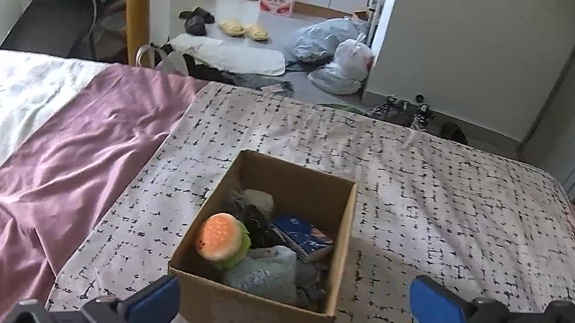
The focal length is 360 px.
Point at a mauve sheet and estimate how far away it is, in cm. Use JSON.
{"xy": [38, 186], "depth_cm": 44.0}
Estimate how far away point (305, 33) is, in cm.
167.7
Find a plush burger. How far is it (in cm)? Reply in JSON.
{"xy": [222, 241], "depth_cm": 31.1}
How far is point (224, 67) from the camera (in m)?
1.618
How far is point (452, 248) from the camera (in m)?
0.485
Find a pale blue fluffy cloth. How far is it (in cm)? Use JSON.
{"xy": [265, 274], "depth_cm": 30.6}
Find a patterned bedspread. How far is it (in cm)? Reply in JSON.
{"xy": [445, 209], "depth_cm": 55.1}
